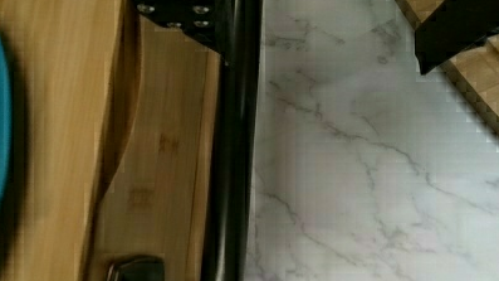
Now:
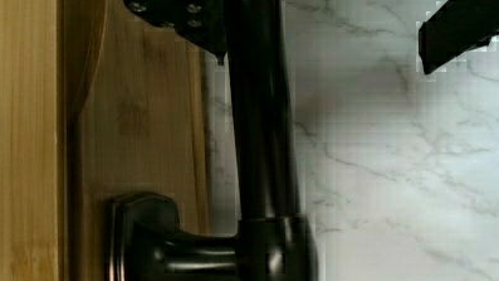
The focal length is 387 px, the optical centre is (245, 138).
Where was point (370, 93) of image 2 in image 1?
[343, 187]
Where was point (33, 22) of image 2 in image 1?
[83, 142]
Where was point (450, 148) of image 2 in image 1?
[403, 244]
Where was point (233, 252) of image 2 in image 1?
out of view
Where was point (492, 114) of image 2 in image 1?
[441, 221]
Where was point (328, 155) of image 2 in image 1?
[304, 233]
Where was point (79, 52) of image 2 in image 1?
[110, 160]
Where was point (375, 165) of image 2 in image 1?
[340, 248]
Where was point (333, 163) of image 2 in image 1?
[307, 240]
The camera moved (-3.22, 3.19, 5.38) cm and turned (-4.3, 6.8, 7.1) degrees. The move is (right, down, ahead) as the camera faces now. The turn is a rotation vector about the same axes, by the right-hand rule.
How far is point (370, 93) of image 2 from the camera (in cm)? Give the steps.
Match in image 1: (343, 187)
Lens distortion: small
Without the rotation = (343, 187) rotated by (4.3, -6.8, -7.1) degrees = (298, 148)
Disparity in x = 298 - 370 = -72 px
Pixels from centre = 298 - 245 = 53 px
Depth = (focal length × move right - pixels from centre × move ahead) / disparity = (387 × (-3.22) - 53 × 5.38) / (-72) = (-1246.14 - 285.14) / (-72) = -1531.28 / (-72) = 21.3 cm
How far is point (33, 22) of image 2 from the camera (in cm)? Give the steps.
Match in image 1: (83, 142)
Lens distortion: small
Without the rotation = (83, 142) rotated by (4.3, -6.8, -7.1) degrees = (26, 137)
Disparity in y = 137 - 22 = 115 px
Pixels from centre = 137 - 138 = -1 px
Depth = (focal length × move down - pixels from centre × move ahead) / disparity = (387 × 3.19 - (-1) × 5.38) / 115 = (1234.53 - (-5.38)) / 115 = 1239.91 / 115 = 10.8 cm
